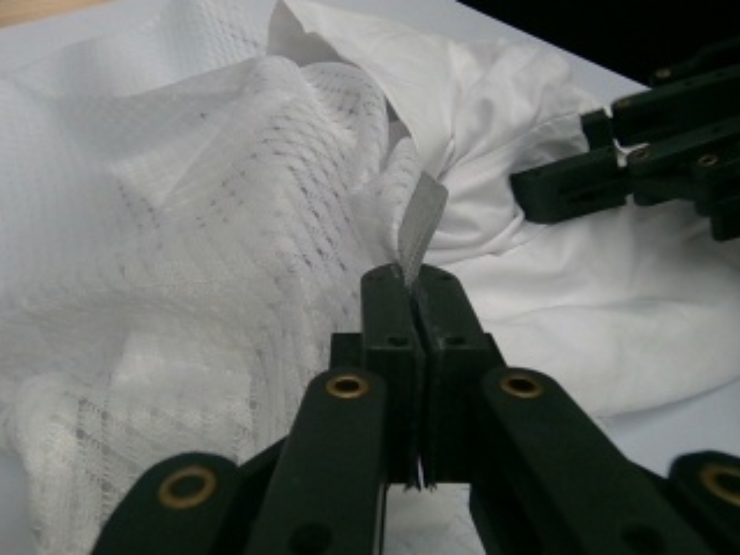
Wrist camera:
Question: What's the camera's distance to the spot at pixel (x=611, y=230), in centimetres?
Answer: Around 21.5 cm.

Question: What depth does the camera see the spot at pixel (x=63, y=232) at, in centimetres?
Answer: Around 20.0 cm.

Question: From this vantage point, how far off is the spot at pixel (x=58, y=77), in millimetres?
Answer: Around 272 mm.

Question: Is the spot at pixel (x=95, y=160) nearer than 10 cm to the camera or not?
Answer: No.

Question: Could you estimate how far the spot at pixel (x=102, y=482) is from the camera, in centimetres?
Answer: Around 12.1 cm.

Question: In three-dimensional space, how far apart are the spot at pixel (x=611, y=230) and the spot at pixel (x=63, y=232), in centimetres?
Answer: Around 22.8 cm.

